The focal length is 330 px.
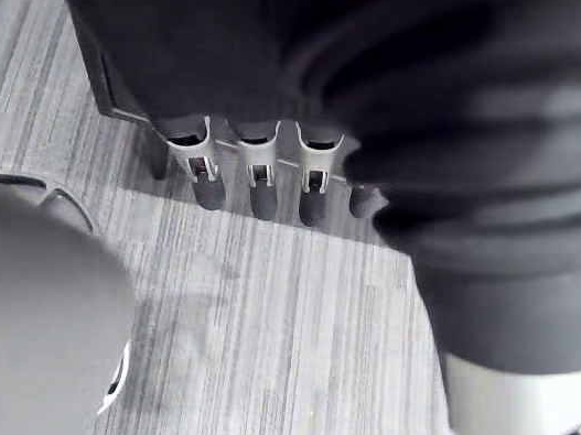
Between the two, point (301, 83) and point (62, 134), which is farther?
point (62, 134)

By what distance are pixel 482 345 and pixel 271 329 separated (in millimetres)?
546

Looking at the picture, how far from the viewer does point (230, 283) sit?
22.88 inches

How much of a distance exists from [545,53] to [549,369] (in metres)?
0.063

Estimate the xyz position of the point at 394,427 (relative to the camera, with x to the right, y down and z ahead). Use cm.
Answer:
(20.1, 41.0, 61.7)

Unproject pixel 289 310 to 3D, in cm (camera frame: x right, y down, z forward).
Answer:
(-0.2, 17.1, 60.4)

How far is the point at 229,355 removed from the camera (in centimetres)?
55.8

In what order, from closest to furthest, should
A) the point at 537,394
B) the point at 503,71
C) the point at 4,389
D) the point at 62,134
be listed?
the point at 503,71 → the point at 537,394 → the point at 4,389 → the point at 62,134

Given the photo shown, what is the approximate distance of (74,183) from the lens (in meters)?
0.539

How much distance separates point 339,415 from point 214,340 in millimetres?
272

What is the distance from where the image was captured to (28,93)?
1.804ft

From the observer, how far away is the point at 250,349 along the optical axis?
57.0cm

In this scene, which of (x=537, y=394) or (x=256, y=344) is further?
(x=256, y=344)

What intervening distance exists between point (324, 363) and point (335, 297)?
0.124 metres

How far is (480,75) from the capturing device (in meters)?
0.051

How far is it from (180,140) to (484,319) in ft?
0.360

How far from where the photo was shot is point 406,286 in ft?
2.276

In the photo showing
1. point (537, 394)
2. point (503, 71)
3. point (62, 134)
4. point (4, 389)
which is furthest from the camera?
point (62, 134)

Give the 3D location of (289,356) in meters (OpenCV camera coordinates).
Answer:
(-0.002, 0.251, 0.587)

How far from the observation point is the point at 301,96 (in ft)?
0.258

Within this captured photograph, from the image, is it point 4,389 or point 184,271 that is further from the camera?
point 184,271

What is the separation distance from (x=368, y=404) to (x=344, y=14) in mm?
692

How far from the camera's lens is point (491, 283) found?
6.6 cm
